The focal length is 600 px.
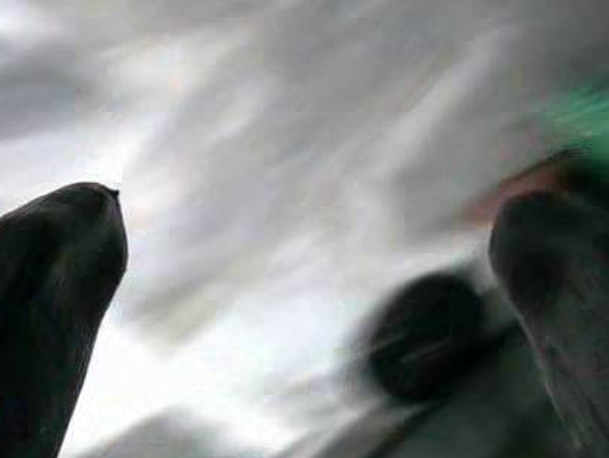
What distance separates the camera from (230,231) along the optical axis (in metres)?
0.939

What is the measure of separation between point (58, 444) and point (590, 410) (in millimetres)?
70

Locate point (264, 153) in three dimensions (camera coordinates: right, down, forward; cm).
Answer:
(-6.4, -11.4, 90.7)

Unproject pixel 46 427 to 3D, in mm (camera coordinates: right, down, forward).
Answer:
(-32, 25, 74)

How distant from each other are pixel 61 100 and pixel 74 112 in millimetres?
24

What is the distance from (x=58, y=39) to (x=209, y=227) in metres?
0.350

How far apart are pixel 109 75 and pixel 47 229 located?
31.51 inches

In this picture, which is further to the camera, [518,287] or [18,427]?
[518,287]

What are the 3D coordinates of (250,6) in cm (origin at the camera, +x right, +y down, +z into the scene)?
(-7.7, -31.5, 82.2)

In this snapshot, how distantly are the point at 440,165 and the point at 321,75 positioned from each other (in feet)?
1.123

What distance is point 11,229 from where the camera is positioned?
0.071 meters

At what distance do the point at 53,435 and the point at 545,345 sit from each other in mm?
70

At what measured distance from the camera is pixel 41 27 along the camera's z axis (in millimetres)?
782

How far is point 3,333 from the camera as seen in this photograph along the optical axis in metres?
0.061

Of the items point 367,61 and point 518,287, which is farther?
point 367,61

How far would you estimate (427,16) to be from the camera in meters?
0.933

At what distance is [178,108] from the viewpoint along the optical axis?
0.833 metres

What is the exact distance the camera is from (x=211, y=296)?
3.229 ft

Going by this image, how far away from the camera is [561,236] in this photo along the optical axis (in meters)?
0.081

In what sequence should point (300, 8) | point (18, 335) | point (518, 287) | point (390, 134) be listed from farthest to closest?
point (390, 134)
point (300, 8)
point (518, 287)
point (18, 335)

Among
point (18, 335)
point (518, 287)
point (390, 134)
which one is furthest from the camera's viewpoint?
point (390, 134)

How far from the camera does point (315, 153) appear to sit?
95.4 centimetres
